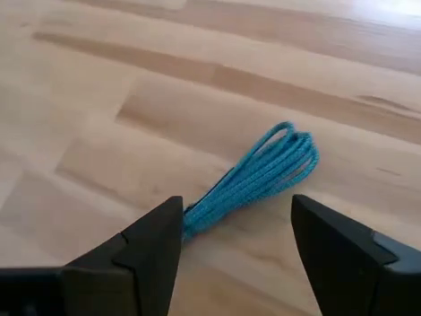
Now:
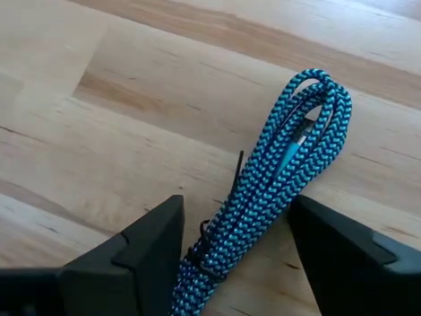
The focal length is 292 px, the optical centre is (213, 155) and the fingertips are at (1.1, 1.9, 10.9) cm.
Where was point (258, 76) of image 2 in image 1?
[237, 105]
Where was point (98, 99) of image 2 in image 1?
[131, 123]
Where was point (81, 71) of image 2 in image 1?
[120, 105]
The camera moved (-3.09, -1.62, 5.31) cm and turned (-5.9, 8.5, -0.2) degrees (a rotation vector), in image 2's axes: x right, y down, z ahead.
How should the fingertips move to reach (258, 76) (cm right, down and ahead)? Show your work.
In image 1: (237, 105)
Lens distortion: small
Corrected for the turn = (237, 105) rotated by (5.9, -8.5, 0.2) degrees = (194, 73)
Shift in x = 194 − 258 = -64 px
Pixels from centre = 194 − 213 = -19 px
Depth = (focal length × move right − pixels from centre × move ahead) / shift = (292 × (-3.09) − (-19) × 5.31) / (-64) = (-902.28 − (-100.89)) / (-64) = -801.39 / (-64) = 12.5 cm
Right of the camera = (x − centre x) × depth / focal length = (258 − 213) × 12.5 / 292 = 1.9 cm
Down from the camera = (y − centre y) × depth / focal length = (76 − 155) × 12.5 / 292 = -3.4 cm
From the fingertips = (right, down, depth) − fingertips = (1.9, -3.4, 12.5) − (1.1, 1.9, 10.9) = (0.8, -5.3, 1.6) cm
Is that point where the fingertips would close? no
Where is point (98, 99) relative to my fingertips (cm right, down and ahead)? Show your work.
In image 1: (131, 123)
Lens distortion: small
Corrected for the turn = (131, 123) rotated by (5.9, -8.5, 0.2) degrees = (80, 89)
Shift in x = 80 − 98 = -18 px
Pixels from centre = 80 − 213 = -133 px
Depth = (focal length × move right − pixels from centre × move ahead) / shift = (292 × (-3.09) − (-133) × 5.31) / (-18) = (-902.28 − (-706.23)) / (-18) = -196.05 / (-18) = 10.9 cm
Right of the camera = (x − centre x) × depth / focal length = (98 − 213) × 10.9 / 292 = -4.3 cm
Down from the camera = (y − centre y) × depth / focal length = (99 − 155) × 10.9 / 292 = -2.1 cm
From the fingertips = (right, down, depth) − fingertips = (-4.3, -2.1, 10.9) − (1.1, 1.9, 10.9) = (-5.4, -4.0, 0.0) cm
Is that point where the fingertips would close? no
